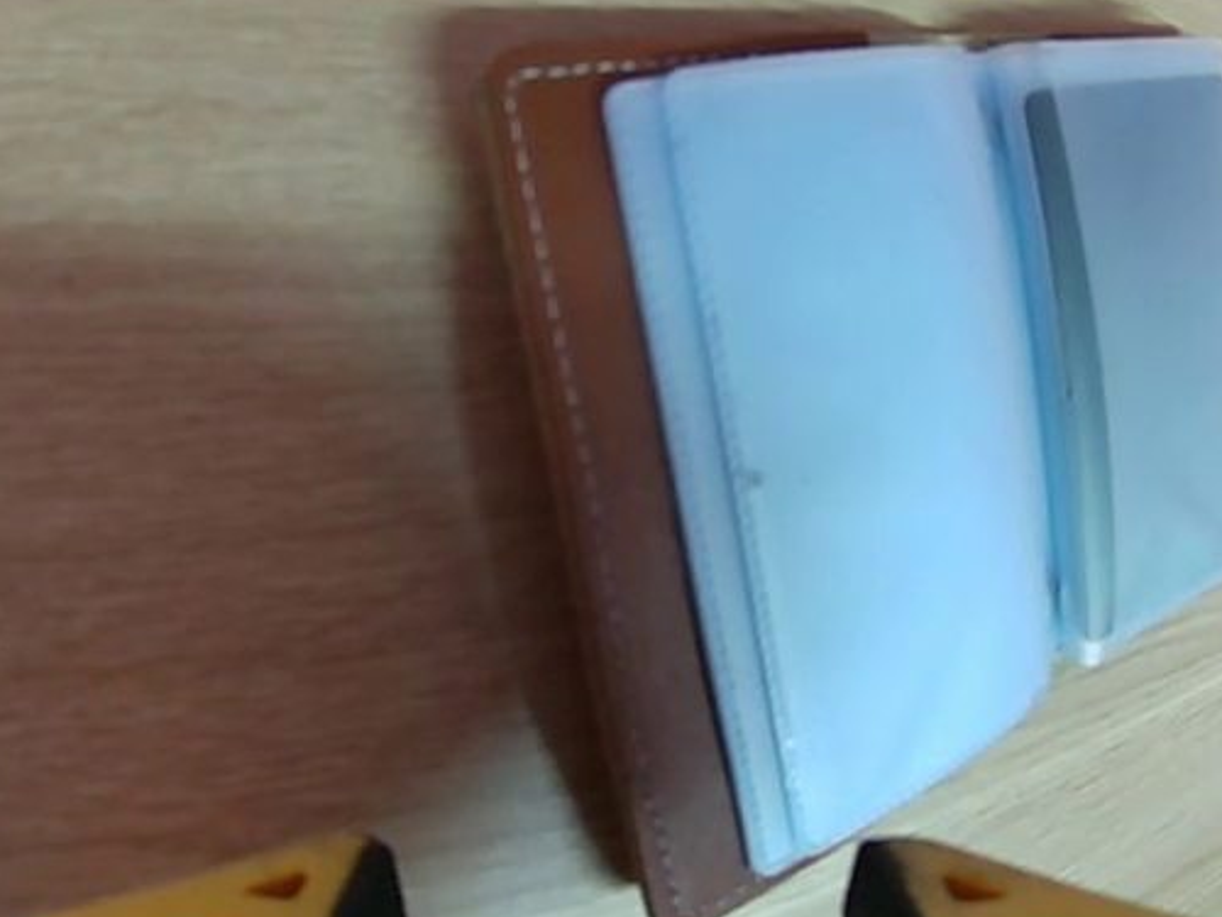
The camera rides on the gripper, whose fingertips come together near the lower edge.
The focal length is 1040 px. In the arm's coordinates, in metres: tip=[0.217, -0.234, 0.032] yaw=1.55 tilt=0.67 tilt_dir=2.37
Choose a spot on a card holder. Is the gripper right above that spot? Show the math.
Card holder: pixel (560, 421)
Going straight down, the gripper lands at: (514, 790)
Offset right in the image ≈ 0.001 m
Offset up in the image ≈ 0.044 m
Image right, in the arm's axes = (cos(yaw), sin(yaw)) = (cos(1.55), sin(1.55)) = (0.021, 1.000)
Image up, in the arm's axes = (-sin(yaw), cos(yaw)) = (-1.000, 0.021)
Move = offset right × image right + offset up × image up = 0.001 × (0.021, 1.000) + 0.044 × (-1.000, 0.021) = (-0.044, 0.002) m
Target = tip + move = (0.217, -0.234) + (-0.044, 0.002) = (0.173, -0.232) m
Distance to move = √((-0.044)² + 0.002²) = 0.044 m
Lined up (within 0.02 m)? 0.044 ≥ 0.02, so no
